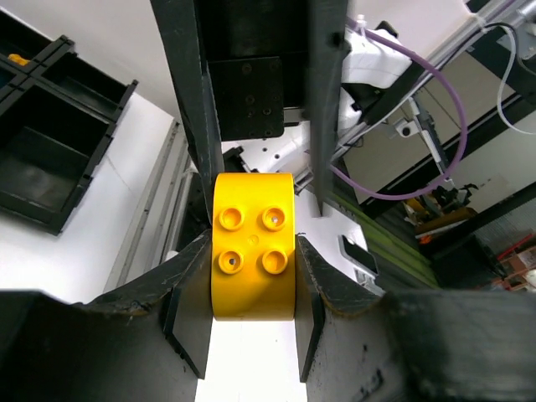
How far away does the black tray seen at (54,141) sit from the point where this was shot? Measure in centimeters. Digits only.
49.0
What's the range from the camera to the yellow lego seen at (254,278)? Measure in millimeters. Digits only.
124
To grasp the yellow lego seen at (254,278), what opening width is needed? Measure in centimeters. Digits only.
3.1
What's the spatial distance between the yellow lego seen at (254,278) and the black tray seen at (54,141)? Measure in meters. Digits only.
0.498
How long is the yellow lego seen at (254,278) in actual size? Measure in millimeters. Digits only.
58
